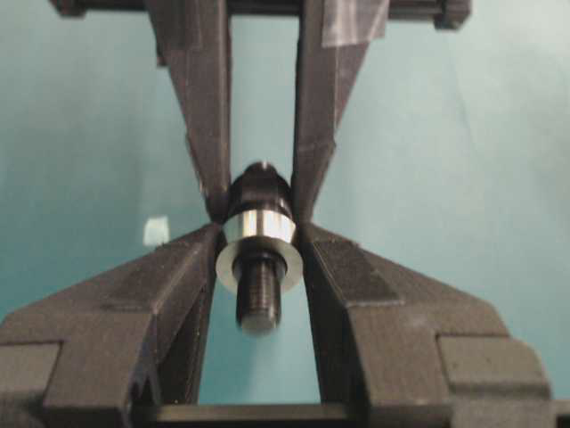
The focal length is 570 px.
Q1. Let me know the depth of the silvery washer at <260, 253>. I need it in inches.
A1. 5.8 in

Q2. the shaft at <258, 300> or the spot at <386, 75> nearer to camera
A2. the shaft at <258, 300>

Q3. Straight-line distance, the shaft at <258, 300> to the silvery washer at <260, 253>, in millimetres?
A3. 18 mm

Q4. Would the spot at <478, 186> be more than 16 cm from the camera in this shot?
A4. yes

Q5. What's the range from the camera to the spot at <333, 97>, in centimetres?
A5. 12.7 cm

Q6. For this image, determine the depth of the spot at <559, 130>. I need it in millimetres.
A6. 325 mm

